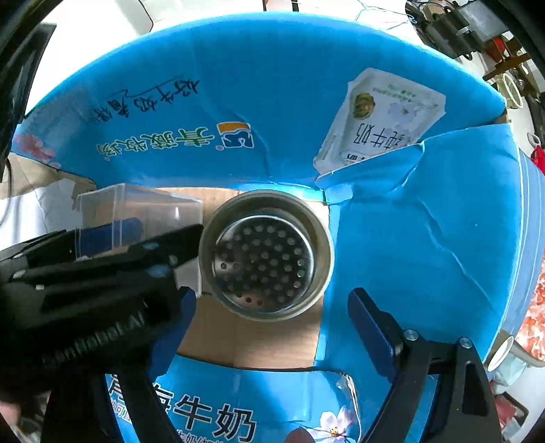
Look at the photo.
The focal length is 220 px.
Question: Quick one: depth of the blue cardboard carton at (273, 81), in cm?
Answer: 6.6

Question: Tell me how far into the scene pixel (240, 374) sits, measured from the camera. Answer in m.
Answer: 0.144

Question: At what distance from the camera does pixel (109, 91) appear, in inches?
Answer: 2.5

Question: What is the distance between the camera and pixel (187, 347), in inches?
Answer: 6.1

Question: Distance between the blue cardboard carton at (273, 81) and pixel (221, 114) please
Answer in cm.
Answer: 2.9

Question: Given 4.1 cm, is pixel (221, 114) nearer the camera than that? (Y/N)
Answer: N

